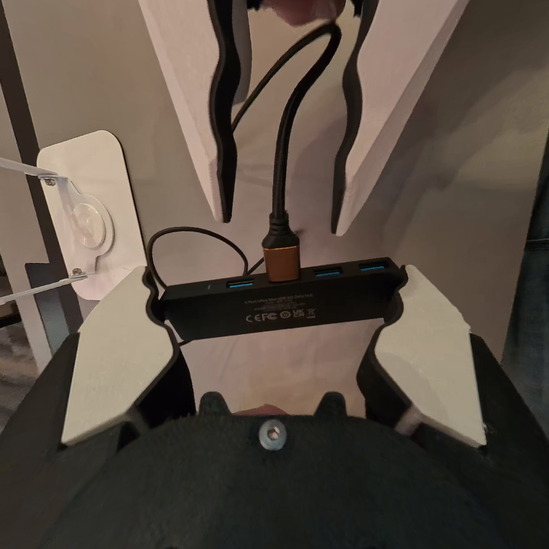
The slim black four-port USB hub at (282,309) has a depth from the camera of 108 millimeters.
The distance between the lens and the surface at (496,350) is 215 millimeters.
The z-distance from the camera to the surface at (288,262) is 94 millimeters.
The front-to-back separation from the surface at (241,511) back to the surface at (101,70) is 234 millimeters.
